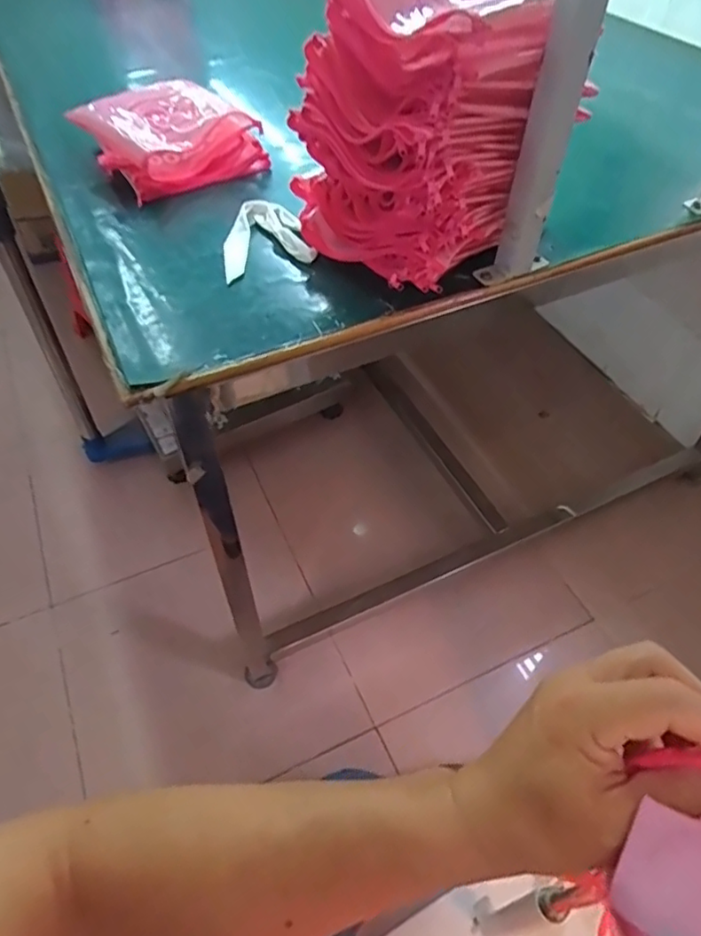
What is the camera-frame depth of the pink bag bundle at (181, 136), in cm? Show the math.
Opposite edges: (99, 165), (259, 120)
Real size across the view: about 23.9 cm
Size in pixels = sqrt((259 - 99)^2 + (165 - 120)^2) = 166 px
Focal length: about 610 px
Depth = focal length * real size / size in pixels = 610 * 23.9 / 166 = 87.8 cm
